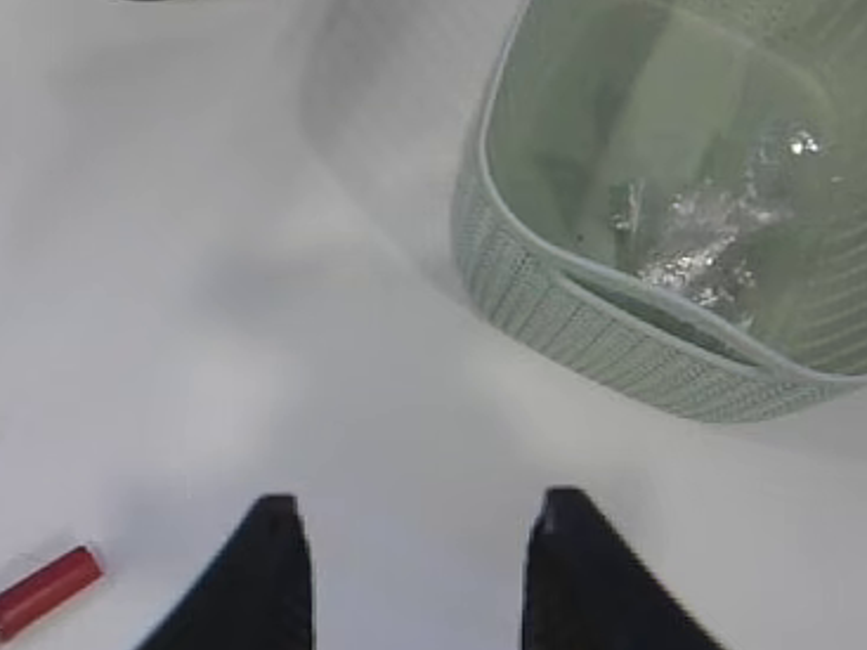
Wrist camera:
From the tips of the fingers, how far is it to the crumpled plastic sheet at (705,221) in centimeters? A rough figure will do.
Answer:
31 centimetres.
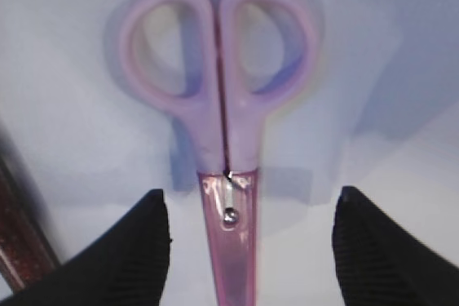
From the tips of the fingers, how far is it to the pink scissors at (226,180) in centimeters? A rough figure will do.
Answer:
1 centimetre.
